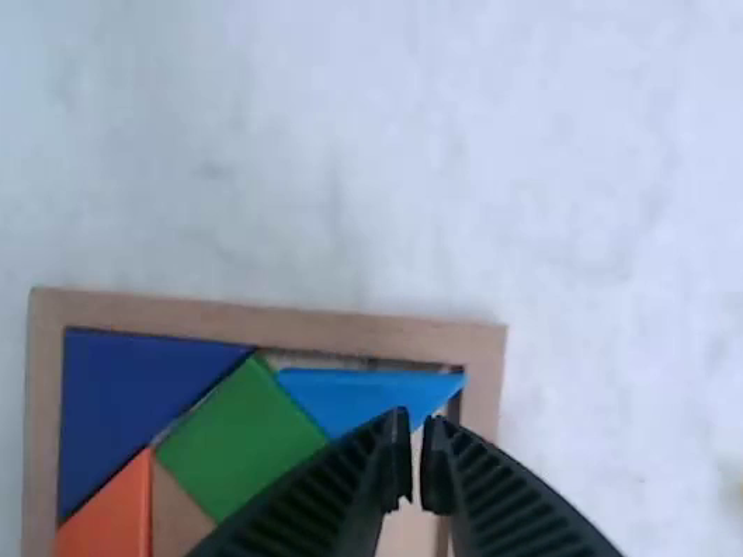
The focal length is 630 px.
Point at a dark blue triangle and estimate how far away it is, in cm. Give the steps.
Pixel: (131, 385)
Edge pixels: (65, 335), (155, 435)
Apparent size = √((155 - 65)² + (435 - 335)²) = 135 px
Actual size ≈ 3.3 cm
Depth = focal length × actual size / apparent size = 630 × 3.3 / 135 = 15.4 cm
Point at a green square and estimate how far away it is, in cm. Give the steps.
Pixel: (246, 435)
Edge pixels: (183, 487), (290, 398)
Apparent size = √((290 - 183)² + (487 - 398)²) = 139 px
Actual size ≈ 3.5 cm
Depth = focal length × actual size / apparent size = 630 × 3.5 / 139 = 15.9 cm
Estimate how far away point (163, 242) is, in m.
0.16
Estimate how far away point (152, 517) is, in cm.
16.0
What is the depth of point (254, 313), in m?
0.15
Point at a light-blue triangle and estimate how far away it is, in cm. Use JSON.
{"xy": [339, 399], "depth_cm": 15.5}
